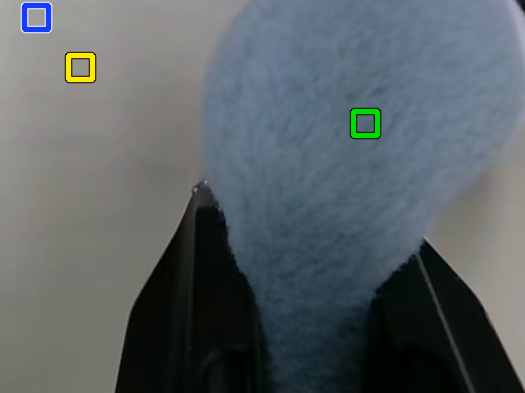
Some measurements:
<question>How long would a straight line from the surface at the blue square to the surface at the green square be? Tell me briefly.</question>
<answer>About 3.7 inches apart.</answer>
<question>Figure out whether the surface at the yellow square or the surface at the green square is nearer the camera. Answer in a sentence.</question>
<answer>The surface at the green square is in front.</answer>
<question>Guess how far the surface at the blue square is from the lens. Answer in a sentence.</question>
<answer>It's 4.8 inches away.</answer>
